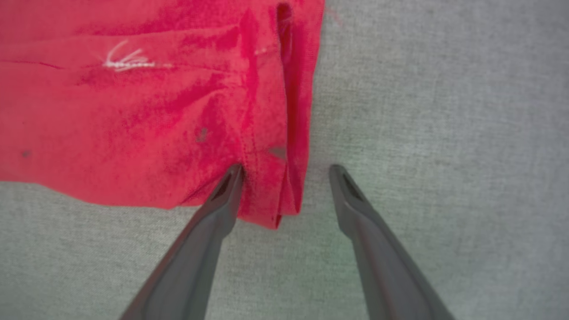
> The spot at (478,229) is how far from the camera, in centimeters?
about 10.8 centimeters
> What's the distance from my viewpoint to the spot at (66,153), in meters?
about 0.098 meters
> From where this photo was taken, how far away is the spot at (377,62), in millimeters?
about 100 millimeters
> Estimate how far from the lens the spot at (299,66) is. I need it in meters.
about 0.096 meters
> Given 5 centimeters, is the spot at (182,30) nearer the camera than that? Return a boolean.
false
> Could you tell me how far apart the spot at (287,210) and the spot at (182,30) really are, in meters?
about 0.093 meters
